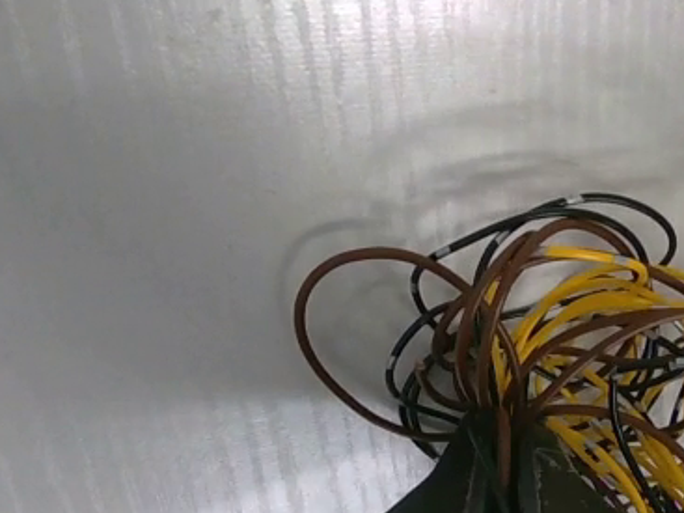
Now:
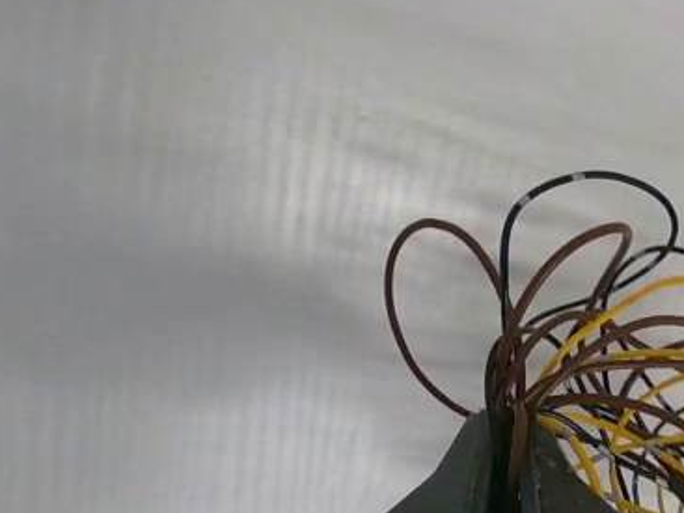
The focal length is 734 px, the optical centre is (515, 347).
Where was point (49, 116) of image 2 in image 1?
out of view
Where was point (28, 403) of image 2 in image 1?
out of view
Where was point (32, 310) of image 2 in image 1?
out of view
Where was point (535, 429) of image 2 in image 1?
on the gripper
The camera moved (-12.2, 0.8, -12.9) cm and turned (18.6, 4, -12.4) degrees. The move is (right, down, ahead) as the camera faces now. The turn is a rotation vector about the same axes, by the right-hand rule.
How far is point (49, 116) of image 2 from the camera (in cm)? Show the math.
Match in image 1: out of view, so can't triangulate
Depth ~ 15.4 cm
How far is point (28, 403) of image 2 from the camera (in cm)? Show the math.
Match in image 1: out of view, so can't triangulate
Depth ~ 16.7 cm
